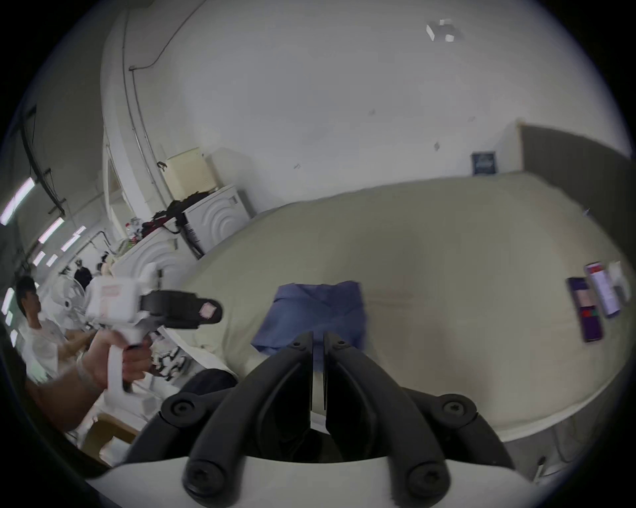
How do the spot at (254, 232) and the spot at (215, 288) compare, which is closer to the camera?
spot at (215, 288)

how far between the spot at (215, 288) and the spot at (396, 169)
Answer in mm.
1199

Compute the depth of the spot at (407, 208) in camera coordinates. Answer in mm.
682

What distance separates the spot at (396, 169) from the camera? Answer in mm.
1055

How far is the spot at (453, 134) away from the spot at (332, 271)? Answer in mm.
1111

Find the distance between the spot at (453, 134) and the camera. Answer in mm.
772

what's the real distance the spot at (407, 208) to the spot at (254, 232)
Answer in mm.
867

